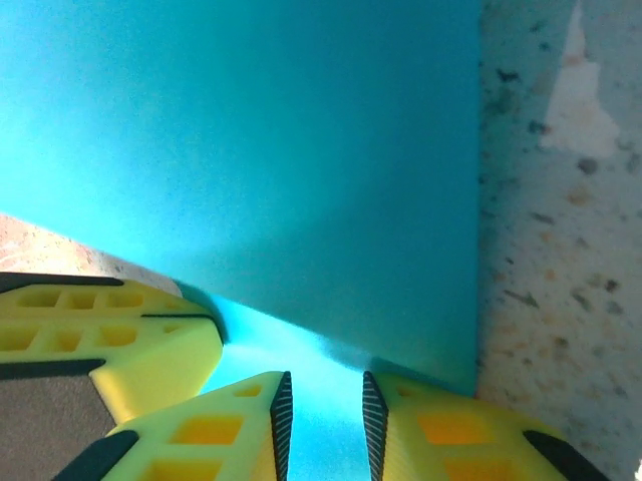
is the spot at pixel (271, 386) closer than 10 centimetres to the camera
Yes
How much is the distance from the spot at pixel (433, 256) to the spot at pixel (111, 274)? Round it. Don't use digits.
Sixteen centimetres
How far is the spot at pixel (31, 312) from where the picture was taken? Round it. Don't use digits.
Eleven centimetres
